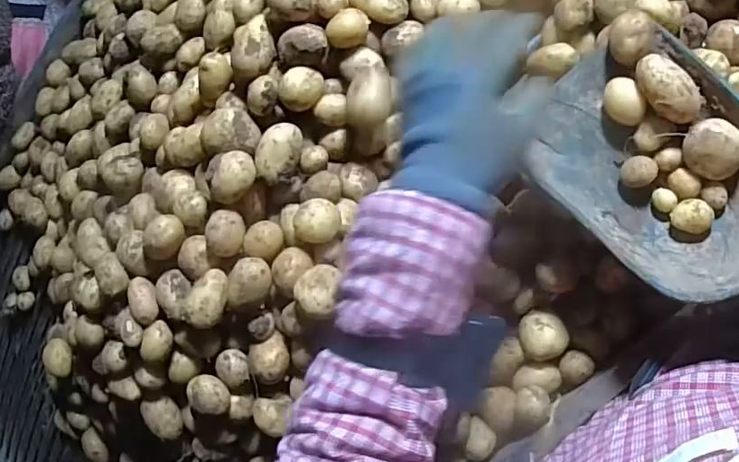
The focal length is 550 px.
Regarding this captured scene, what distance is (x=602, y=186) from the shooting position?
0.451 m

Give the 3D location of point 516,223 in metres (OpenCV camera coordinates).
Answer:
(0.145, -0.009, 0.539)

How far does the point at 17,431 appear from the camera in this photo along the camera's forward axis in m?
1.002

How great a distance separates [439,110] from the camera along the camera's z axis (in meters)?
0.364

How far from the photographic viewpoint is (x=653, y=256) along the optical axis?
16.23 inches

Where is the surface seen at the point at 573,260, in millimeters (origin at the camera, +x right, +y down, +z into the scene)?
(193, 24, 502)

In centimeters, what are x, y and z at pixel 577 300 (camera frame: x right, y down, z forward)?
(19.8, 6.3, 49.8)

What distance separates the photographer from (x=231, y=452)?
0.668 m

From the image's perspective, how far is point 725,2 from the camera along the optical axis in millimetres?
464

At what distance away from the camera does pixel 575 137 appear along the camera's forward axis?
463mm

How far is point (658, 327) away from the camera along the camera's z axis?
45.7 cm

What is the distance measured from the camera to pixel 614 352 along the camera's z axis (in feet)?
1.557
